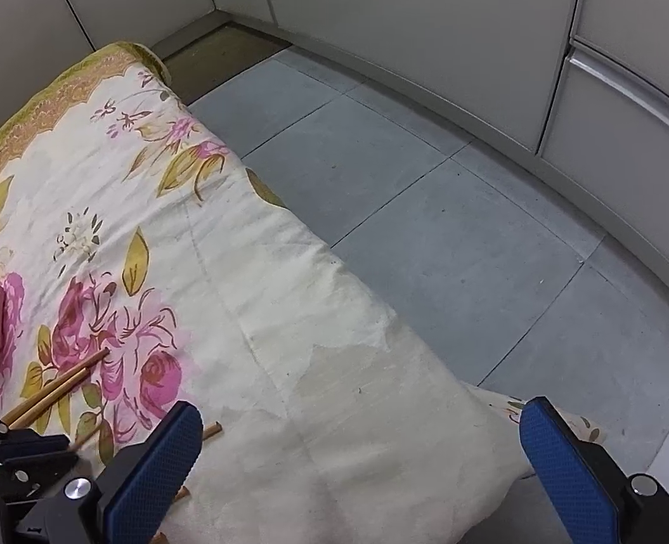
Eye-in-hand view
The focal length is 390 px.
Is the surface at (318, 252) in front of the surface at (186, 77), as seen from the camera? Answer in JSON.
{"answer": true}
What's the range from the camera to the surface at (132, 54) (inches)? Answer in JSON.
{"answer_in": 18.4}
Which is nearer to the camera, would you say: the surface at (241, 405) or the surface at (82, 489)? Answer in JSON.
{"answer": "surface at (82, 489)"}
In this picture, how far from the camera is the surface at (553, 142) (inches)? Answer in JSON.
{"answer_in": 18.8}
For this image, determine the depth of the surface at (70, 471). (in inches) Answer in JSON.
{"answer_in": 6.7}
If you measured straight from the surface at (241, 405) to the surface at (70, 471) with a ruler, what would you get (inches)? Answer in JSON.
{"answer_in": 4.8}
